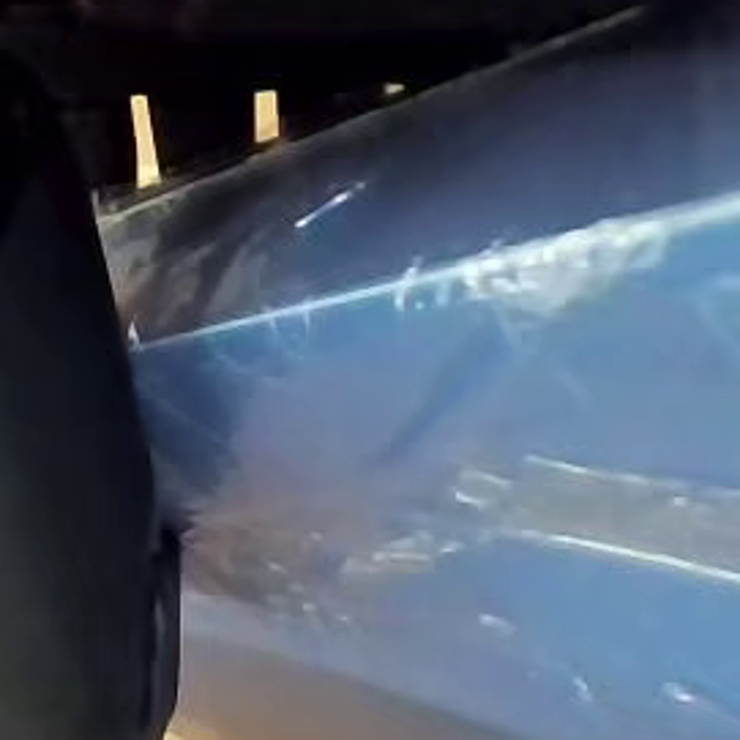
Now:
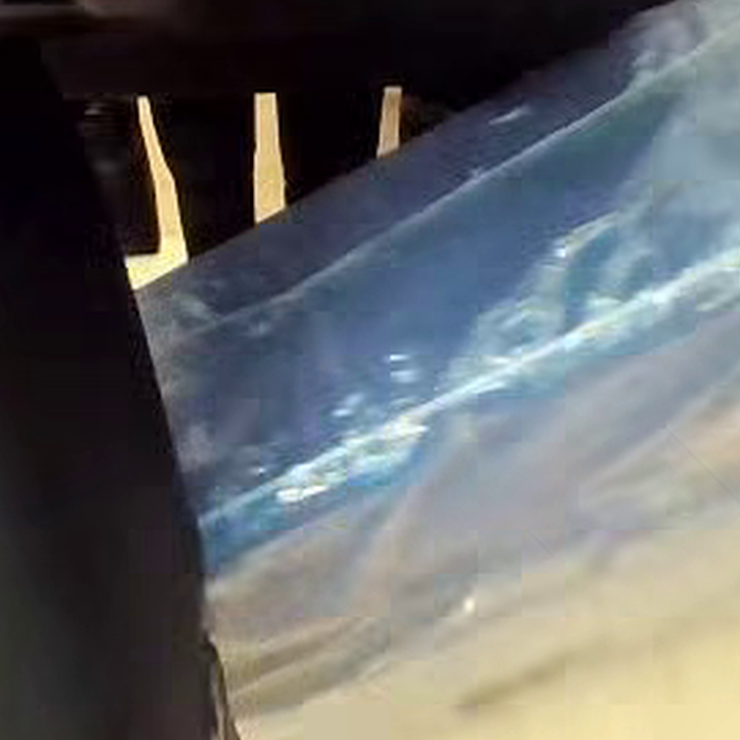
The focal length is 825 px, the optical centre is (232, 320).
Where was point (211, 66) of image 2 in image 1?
on the gripper
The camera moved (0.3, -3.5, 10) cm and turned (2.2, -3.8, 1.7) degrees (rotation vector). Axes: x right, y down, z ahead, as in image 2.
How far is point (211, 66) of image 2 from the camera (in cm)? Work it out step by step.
Match in image 1: it moves with the camera, so can't triangulate
Estimated depth ≈ 7.4 cm
